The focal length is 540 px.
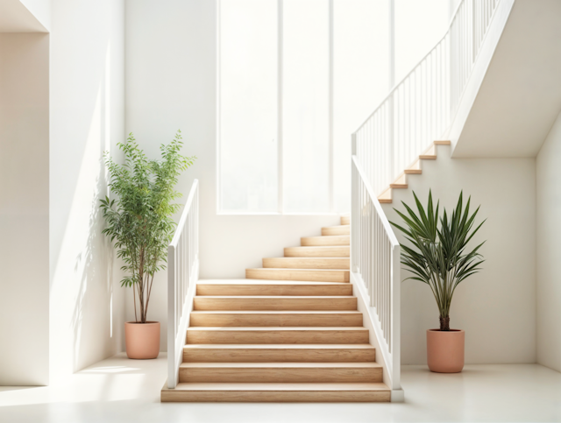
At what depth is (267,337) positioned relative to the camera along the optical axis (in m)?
4.69

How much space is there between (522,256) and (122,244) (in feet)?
13.8

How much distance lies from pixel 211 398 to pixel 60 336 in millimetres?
1580

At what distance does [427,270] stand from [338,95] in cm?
273

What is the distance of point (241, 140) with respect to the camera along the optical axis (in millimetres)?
6676

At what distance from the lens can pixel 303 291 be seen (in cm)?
523

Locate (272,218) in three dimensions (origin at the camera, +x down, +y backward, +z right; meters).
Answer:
(0.08, -6.49, -0.10)

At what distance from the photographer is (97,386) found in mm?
4500

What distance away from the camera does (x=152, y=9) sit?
21.0 ft

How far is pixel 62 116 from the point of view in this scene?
476 centimetres

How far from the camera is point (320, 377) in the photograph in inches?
167

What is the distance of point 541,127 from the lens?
5.32 metres

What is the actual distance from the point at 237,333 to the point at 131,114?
10.1ft

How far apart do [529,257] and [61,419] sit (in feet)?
15.1

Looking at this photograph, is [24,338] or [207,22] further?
[207,22]

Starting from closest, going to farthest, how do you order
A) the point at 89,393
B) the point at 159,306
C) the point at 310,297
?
the point at 89,393
the point at 310,297
the point at 159,306

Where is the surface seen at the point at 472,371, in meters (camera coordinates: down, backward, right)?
(1.51, -5.14, 1.81)

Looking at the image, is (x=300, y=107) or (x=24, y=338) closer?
(x=24, y=338)

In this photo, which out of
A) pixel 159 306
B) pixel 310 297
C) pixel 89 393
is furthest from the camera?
pixel 159 306

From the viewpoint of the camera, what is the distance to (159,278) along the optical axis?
619 cm

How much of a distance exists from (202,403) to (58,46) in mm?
3199

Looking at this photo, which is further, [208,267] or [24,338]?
[208,267]

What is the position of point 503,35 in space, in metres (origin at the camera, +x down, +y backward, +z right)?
(-1.41, -4.36, 1.79)
